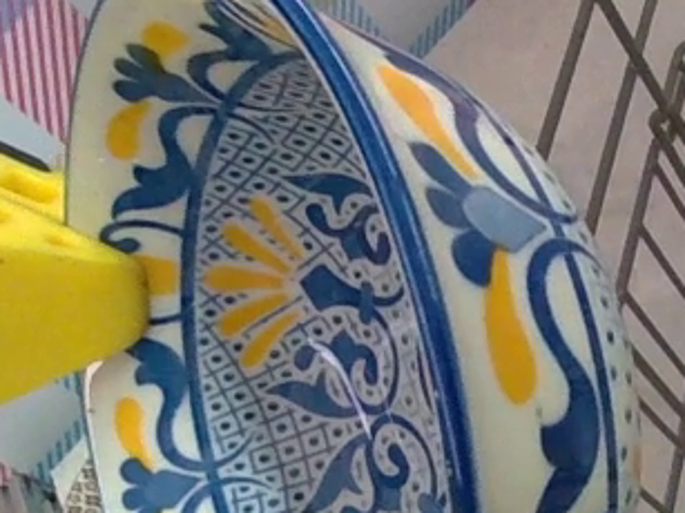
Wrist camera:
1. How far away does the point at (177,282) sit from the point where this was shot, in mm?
About 165mm.
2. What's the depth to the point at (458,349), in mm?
About 78mm.
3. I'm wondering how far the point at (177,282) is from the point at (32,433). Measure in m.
About 0.727m.
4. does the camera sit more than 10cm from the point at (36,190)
Yes.
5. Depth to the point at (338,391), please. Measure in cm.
About 15.7cm.
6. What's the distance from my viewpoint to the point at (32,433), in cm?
About 83.0cm.
